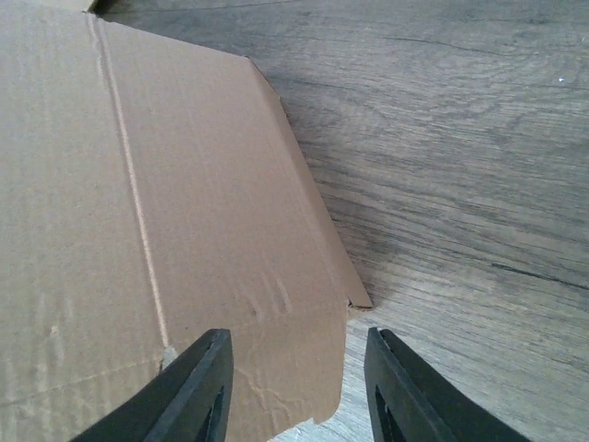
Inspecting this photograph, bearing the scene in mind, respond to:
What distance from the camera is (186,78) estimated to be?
0.658 feet

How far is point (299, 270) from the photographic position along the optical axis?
0.563 ft

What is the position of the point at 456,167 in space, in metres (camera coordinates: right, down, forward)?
(0.102, -0.034, 0.223)

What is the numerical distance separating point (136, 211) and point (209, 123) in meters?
0.071

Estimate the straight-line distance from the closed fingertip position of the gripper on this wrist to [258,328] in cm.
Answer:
5.3

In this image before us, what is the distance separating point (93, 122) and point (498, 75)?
0.766ft

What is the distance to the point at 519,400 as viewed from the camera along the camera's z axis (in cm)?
18.3

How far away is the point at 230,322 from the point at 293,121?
7.27 inches

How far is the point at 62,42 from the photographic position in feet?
0.543

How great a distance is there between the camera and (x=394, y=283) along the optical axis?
0.221 m

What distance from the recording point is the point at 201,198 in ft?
0.538

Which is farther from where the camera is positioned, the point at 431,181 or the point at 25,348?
the point at 431,181

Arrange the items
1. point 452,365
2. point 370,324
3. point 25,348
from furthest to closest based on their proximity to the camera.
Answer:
point 370,324
point 452,365
point 25,348

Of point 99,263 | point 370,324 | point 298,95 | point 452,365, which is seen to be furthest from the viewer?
point 298,95

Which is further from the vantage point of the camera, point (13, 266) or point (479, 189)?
point (479, 189)

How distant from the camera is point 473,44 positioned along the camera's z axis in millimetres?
237

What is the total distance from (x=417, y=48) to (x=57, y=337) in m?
0.267

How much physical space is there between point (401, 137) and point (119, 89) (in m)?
0.172

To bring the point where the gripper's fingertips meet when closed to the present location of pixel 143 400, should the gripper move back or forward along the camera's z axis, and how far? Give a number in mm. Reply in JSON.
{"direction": "back", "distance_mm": 37}

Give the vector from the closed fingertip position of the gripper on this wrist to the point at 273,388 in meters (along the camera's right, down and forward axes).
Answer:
(-0.009, 0.034, 0.052)

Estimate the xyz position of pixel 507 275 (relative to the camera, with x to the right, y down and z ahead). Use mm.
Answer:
(119, 30, 198)

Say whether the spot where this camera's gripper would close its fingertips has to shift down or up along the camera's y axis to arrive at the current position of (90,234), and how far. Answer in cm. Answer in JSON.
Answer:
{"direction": "up", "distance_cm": 3.0}

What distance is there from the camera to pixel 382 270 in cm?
22.6

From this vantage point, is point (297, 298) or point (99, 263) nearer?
point (99, 263)

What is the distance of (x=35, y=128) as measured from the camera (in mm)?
140

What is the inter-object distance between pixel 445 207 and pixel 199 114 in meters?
0.155

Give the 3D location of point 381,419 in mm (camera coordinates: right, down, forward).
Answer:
(20, 45, 82)
